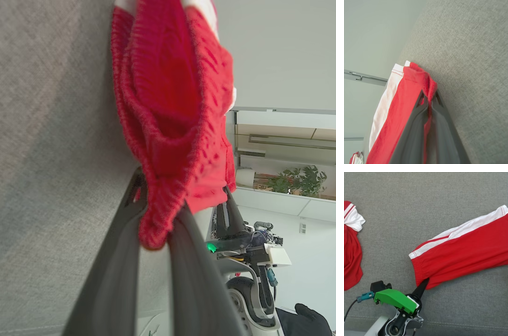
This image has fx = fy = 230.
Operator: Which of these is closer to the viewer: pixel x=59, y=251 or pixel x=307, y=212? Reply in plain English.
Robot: Pixel x=59, y=251 is the nearer one.
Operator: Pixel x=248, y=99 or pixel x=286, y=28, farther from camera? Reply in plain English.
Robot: pixel x=248, y=99
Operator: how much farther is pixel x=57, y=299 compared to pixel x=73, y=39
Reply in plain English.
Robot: 0.054 m, approximately.
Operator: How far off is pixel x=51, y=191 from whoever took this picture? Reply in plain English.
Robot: It's roughly 0.101 m from the lens.
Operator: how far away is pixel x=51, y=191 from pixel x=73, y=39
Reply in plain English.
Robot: My estimate is 0.066 m.
